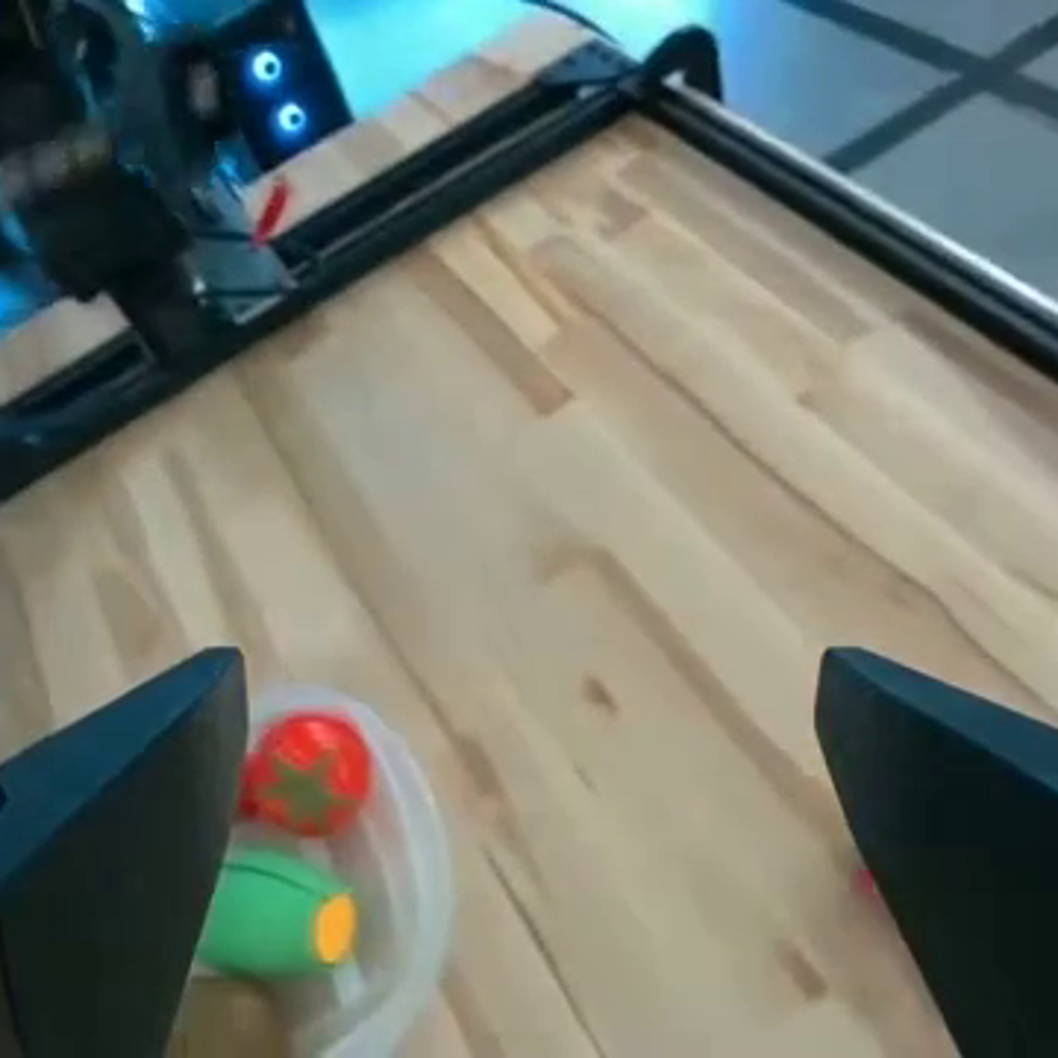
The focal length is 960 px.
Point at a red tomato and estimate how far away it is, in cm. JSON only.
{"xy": [307, 765], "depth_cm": 41.4}
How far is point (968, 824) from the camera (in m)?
0.081
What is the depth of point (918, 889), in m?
0.089
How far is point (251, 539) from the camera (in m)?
0.567
